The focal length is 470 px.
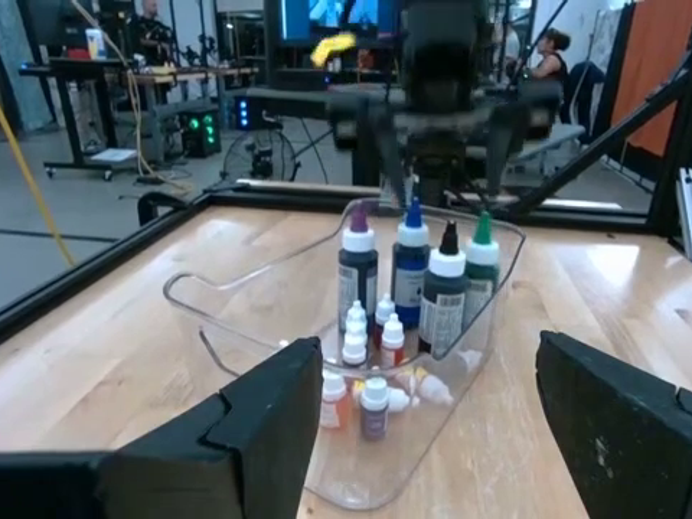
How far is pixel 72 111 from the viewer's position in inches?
136.40

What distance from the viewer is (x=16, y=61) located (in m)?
3.718

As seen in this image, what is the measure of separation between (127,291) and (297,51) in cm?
112.3

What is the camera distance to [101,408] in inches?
13.53

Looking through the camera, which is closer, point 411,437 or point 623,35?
point 411,437

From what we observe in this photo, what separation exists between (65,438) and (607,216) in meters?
0.729

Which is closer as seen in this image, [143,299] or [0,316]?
[0,316]

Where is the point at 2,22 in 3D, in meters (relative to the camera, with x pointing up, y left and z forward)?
(1.728, 2.493, 3.603)

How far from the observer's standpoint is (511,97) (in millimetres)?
339

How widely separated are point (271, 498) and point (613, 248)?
672 millimetres

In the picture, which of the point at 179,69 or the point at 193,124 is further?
the point at 193,124

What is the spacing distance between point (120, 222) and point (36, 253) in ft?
1.410

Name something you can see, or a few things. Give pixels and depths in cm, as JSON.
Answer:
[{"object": "food coloring", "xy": [413, 281], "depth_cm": 36.9}]

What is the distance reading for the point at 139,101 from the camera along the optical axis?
338.4 cm

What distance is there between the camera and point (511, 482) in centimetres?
27.5

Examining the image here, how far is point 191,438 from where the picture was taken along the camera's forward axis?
0.205ft

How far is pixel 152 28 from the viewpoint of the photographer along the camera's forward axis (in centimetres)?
332.0

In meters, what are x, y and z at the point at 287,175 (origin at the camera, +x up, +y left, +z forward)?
(0.513, 0.348, 2.888)
